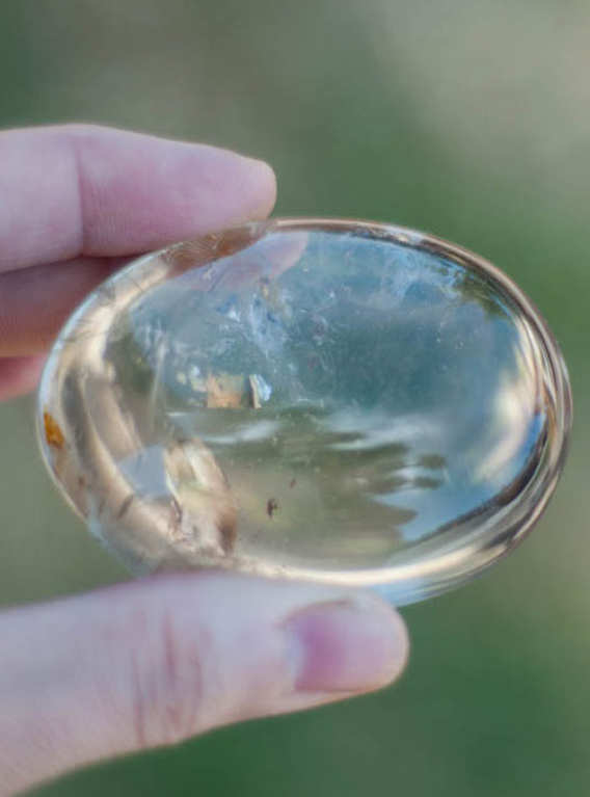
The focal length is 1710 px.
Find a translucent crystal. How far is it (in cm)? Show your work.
Pixel: (310, 407)
Endpoints: (39, 399), (567, 416)
Size in pixels = √((567 − 39)² + (416 − 399)²) = 528 px
True size ≈ 6.5 cm
Distance from the camera = focal length × true size / size in pixels = 1710 × 6.5 / 528 = 21.1 cm
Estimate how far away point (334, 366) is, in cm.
21.1
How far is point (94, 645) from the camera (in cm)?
19.0
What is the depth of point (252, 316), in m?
0.214
